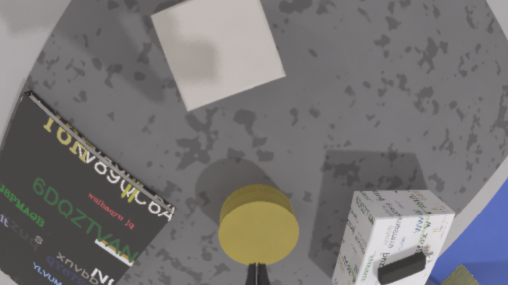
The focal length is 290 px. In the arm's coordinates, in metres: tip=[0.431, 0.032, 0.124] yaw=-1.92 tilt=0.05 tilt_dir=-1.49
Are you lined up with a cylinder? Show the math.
Cylinder: at (257, 224)
Going straight down, the gripper lands at: (251, 208)
Gap right in the picture ≈ 0.004 m
Gap up in the picture ≈ -0.010 m
Picture right, in the arm's axes = (cos(yaw), sin(yaw)) = (cos(-1.92), sin(-1.92)) = (-0.342, -0.940)
Picture up, in the arm's axes = (-sin(yaw), cos(yaw)) = (0.940, -0.342)
Move = gap right * picture right + gap up * picture up = 0.004 * (-0.342, -0.940) + (-0.010) * (0.940, -0.342) = (-0.011, 0.000) m
Target = tip + move = (0.431, 0.032) + (-0.011, 0.000) = (0.420, 0.032) m
Length of the move = sqrt((-0.011)^2 + 0.000^2) = 0.011 m
Lined up (within 0.02 m)? 0.011 < 0.02, so yes
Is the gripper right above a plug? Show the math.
Plug: at (404, 267)
Going straight down, the gripper lands at: (251, 208)
Gap right in the picture ≈ 0.091 m
Gap up in the picture ≈ -0.033 m
Picture right, in the arm's axes = (cos(yaw), sin(yaw)) = (cos(-1.92), sin(-1.92)) = (-0.342, -0.940)
Picture up, in the arm's axes = (-sin(yaw), cos(yaw)) = (0.940, -0.342)
Move = gap right * picture right + gap up * picture up = 0.091 * (-0.342, -0.940) + (-0.033) * (0.940, -0.342) = (-0.062, -0.074) m
Target = tip + move = (0.431, 0.032) + (-0.062, -0.074) = (0.369, -0.042) m
Length of the move = sqrt((-0.062)^2 + (-0.074)^2) = 0.097 m
Lined up (within 0.02 m)? 0.097 >= 0.02, so no
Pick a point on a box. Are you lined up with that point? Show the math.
Box: at (387, 241)
Going straight down, the gripper lands at: (251, 208)
Gap right in the picture ≈ 0.078 m
Gap up in the picture ≈ -0.017 m
Picture right, in the arm's axes = (cos(yaw), sin(yaw)) = (cos(-1.92), sin(-1.92)) = (-0.342, -0.940)
Picture up, in the arm's axes = (-sin(yaw), cos(yaw)) = (0.940, -0.342)
Move = gap right * picture right + gap up * picture up = 0.078 * (-0.342, -0.940) + (-0.017) * (0.940, -0.342) = (-0.043, -0.068) m
Target = tip + move = (0.431, 0.032) + (-0.043, -0.068) = (0.388, -0.036) m
Length of the move = sqrt((-0.043)^2 + (-0.068)^2) = 0.080 m
Lined up (within 0.02 m)? 0.080 >= 0.02, so no
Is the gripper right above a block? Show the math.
Block: at (219, 44)
Going straight down, the gripper lands at: (251, 208)
Gap right in the picture ≈ -0.015 m
Gap up in the picture ≈ 0.083 m
Picture right, in the arm's axes = (cos(yaw), sin(yaw)) = (cos(-1.92), sin(-1.92)) = (-0.342, -0.940)
Picture up, in the arm's axes = (-sin(yaw), cos(yaw)) = (0.940, -0.342)
Move = gap right * picture right + gap up * picture up = -0.015 * (-0.342, -0.940) + 0.083 * (0.940, -0.342) = (0.083, -0.014) m
Target = tip + move = (0.431, 0.032) + (0.083, -0.014) = (0.514, 0.018) m
Length of the move = sqrt(0.083^2 + (-0.014)^2) = 0.084 m
Lined up (within 0.02 m)? 0.084 >= 0.02, so no
